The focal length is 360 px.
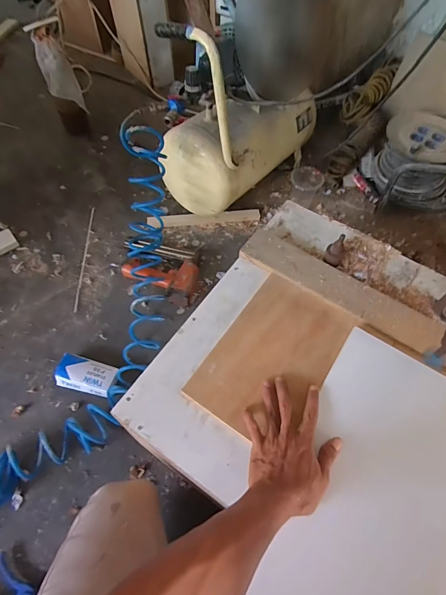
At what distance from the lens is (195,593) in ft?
0.902

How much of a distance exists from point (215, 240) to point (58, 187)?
0.506 metres

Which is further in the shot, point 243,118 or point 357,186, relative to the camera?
point 357,186

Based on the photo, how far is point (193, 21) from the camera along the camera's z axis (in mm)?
1123

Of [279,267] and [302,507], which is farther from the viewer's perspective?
[279,267]

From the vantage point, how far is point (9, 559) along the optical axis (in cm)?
63.7

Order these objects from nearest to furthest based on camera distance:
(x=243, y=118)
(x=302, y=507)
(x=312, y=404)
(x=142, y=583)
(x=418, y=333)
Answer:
(x=142, y=583), (x=302, y=507), (x=312, y=404), (x=418, y=333), (x=243, y=118)

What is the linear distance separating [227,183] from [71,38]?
1.042 metres

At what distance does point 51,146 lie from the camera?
1.142 meters

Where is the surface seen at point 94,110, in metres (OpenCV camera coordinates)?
(-0.419, -0.609, 1.182)

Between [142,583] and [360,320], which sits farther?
[360,320]

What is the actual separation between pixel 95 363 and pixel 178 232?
16.86 inches

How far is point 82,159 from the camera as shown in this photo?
44.52 inches

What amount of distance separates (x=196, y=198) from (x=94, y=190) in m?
0.364

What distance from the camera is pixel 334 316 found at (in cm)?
62.8

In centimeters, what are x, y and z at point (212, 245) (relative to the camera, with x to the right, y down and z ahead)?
(-2.9, -14.5, 101.6)

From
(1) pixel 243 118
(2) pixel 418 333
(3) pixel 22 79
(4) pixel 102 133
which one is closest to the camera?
(2) pixel 418 333

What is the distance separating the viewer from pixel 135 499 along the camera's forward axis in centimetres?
54.7

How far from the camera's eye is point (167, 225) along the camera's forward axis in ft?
3.364

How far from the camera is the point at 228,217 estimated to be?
105.8 centimetres

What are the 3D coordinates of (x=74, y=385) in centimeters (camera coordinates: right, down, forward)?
(-32.1, 19.1, 78.7)

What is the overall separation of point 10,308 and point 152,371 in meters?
0.509

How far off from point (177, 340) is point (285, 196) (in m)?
0.671
